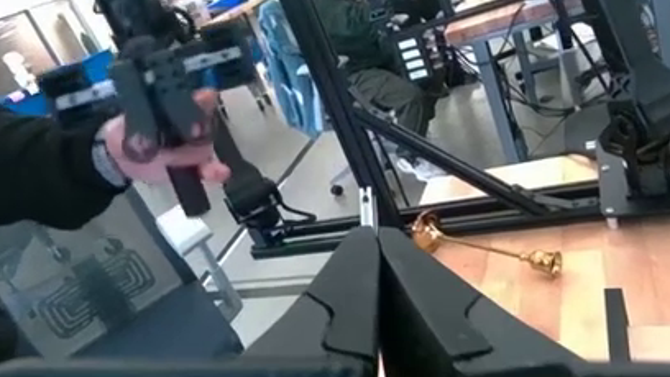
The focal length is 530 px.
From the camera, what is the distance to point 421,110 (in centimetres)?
213.4

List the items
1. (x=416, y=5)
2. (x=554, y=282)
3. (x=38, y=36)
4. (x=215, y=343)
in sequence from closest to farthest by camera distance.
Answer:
(x=554, y=282) < (x=215, y=343) < (x=416, y=5) < (x=38, y=36)

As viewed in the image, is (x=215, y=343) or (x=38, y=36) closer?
(x=215, y=343)

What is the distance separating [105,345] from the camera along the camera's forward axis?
4.940 feet

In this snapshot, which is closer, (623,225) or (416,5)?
(623,225)

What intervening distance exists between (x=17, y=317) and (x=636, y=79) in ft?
5.054

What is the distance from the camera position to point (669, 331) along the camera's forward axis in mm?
349

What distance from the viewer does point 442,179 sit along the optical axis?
94.6 centimetres

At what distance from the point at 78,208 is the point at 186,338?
0.995 m

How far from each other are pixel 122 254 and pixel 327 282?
159.5 cm

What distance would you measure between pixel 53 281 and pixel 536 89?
2.422 m

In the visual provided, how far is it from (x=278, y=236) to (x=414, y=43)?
1298 mm

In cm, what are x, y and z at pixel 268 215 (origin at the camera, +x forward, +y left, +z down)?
(94.2, 11.7, 4.6)

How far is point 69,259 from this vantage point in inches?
58.47

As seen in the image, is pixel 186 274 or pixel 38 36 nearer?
pixel 186 274

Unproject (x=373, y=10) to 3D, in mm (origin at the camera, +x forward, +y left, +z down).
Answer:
(2055, -151, -700)

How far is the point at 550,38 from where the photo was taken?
3.299m

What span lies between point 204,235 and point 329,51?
0.743 meters

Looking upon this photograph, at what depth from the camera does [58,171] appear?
450mm

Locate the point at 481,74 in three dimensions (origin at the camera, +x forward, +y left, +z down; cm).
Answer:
(192.6, -53.6, -41.8)

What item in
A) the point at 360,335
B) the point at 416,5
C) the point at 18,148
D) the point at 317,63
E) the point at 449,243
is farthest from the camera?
the point at 416,5

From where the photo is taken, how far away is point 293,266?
103.53 inches

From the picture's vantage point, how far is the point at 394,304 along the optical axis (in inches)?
3.30
